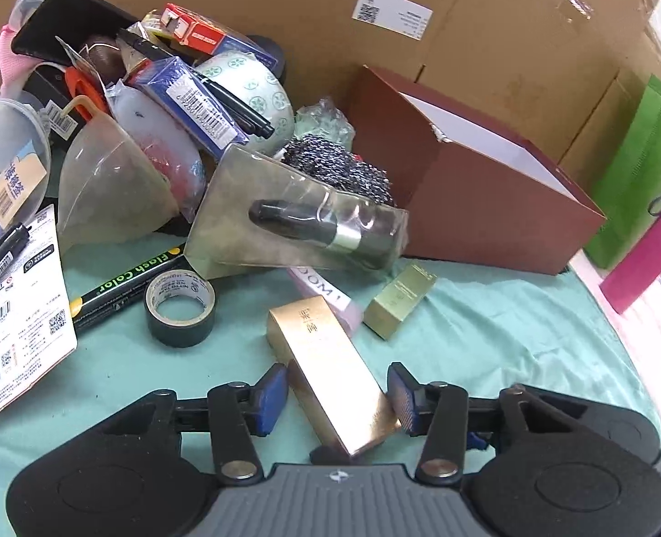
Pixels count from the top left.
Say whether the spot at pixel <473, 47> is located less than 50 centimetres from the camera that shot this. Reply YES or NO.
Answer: YES.
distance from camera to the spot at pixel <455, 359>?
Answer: 21.1 centimetres.
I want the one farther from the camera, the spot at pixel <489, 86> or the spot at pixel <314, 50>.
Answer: The spot at pixel <489, 86>.
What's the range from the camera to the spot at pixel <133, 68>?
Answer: 15.9 centimetres.
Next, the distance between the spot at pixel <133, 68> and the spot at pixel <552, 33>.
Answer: 46.0 centimetres.
